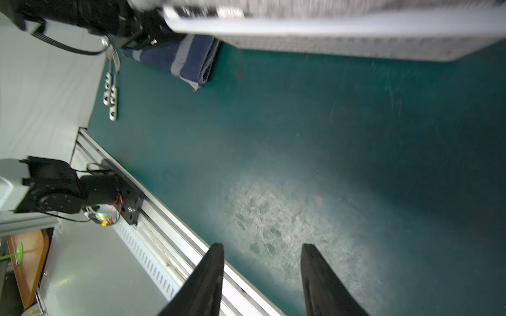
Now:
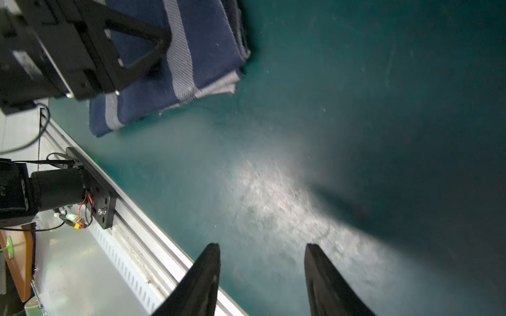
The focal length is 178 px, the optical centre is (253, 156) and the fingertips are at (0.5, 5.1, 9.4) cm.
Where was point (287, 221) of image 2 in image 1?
[276, 206]
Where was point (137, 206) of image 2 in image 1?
[162, 204]
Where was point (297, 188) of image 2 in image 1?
[282, 184]
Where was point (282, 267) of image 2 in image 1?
[272, 238]
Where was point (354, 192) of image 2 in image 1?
[316, 184]
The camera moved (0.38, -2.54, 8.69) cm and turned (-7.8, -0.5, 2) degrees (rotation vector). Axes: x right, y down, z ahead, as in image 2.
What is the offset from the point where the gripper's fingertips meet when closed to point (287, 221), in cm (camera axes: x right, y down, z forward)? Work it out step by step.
Same point in image 1: (276, 206)
Lens distortion: small
Corrected for the turn = (276, 206) rotated by (7.8, 0.5, -2) degrees = (278, 180)
Disparity in y = 180 - 221 = -41 px
Pixels from centre = 180 - 156 = 24 px
Depth = (focal length × move down - pixels from centre × move ahead) / disparity = (178 × (-2.54) - 24 × 8.69) / (-41) = (-452.12 - 208.56) / (-41) = -660.68 / (-41) = 16.1 cm
Right of the camera ≈ 3.1 cm
Down from the camera ≈ 5.5 cm
From the fingertips = (right, down, depth) - fingertips = (3.1, 5.5, 16.1) - (0.5, 5.1, 9.4) = (2.6, 0.4, 6.7) cm
Between the fingers? no
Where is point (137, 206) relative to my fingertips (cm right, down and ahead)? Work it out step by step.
Same point in image 1: (162, 204)
Lens distortion: small
Corrected for the turn = (162, 204) rotated by (7.8, 0.5, -2) degrees = (168, 182)
Disparity in x = 168 - 137 = 31 px
Pixels from centre = 168 - 253 = -85 px
Depth = (focal length × move right - pixels from centre × move ahead) / disparity = (178 × 0.38 - (-85) × 8.69) / 31 = (67.64 - (-738.65)) / 31 = 806.29 / 31 = 26.0 cm
Right of the camera ≈ -17.1 cm
Down from the camera ≈ 6.8 cm
From the fingertips = (right, down, depth) - fingertips = (-17.1, 6.8, 26.0) - (0.5, 5.1, 9.4) = (-17.6, 1.7, 16.6) cm
Between the fingers? no
